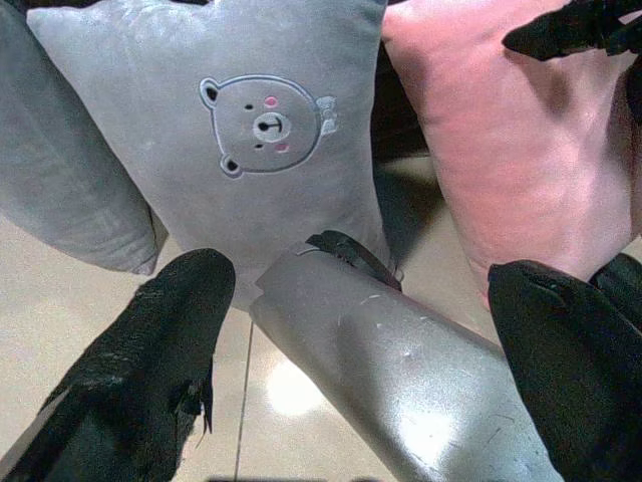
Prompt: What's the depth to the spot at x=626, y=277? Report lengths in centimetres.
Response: About 49.0 centimetres.

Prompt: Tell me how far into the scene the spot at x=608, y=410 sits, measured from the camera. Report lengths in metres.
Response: About 0.062 metres.

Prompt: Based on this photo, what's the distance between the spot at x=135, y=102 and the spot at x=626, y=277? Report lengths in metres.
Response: About 0.556 metres.

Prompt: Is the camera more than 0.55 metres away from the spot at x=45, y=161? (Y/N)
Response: N.

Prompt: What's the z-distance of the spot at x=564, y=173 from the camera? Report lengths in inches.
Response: About 15.0 inches.

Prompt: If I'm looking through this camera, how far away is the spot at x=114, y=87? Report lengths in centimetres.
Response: About 30.1 centimetres.

